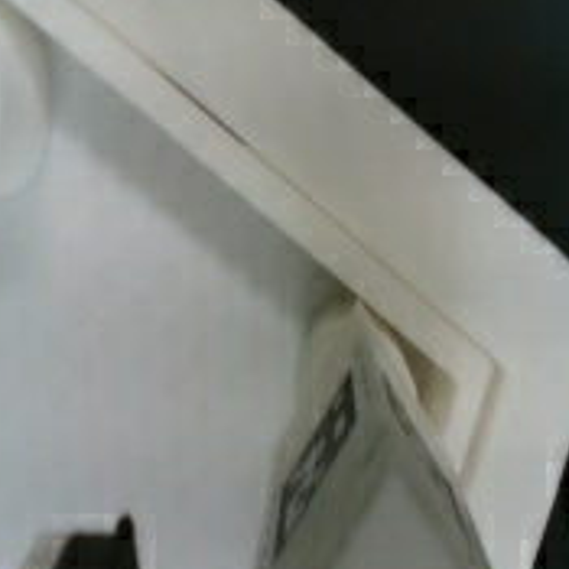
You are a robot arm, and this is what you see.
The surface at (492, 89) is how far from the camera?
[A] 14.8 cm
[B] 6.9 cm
A
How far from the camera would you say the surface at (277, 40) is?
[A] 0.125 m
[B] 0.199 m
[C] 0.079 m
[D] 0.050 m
A
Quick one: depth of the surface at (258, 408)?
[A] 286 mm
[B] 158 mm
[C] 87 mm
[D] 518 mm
B
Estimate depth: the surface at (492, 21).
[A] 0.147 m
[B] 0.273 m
A
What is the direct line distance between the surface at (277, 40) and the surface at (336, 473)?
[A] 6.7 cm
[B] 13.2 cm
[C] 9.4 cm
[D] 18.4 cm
A
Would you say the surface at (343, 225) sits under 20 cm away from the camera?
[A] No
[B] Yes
B
